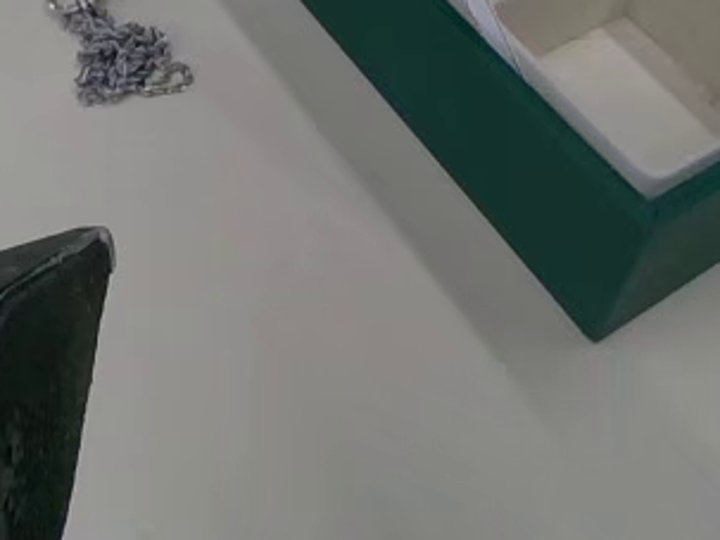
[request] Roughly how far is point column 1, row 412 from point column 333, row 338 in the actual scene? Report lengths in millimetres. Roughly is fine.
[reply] Approximately 174 mm
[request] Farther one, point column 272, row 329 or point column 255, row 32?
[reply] Point column 255, row 32
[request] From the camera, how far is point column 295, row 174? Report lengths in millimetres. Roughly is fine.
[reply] Approximately 269 mm
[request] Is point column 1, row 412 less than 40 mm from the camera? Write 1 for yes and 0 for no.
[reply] 0
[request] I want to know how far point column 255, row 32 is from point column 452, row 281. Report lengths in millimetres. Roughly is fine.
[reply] Approximately 109 mm
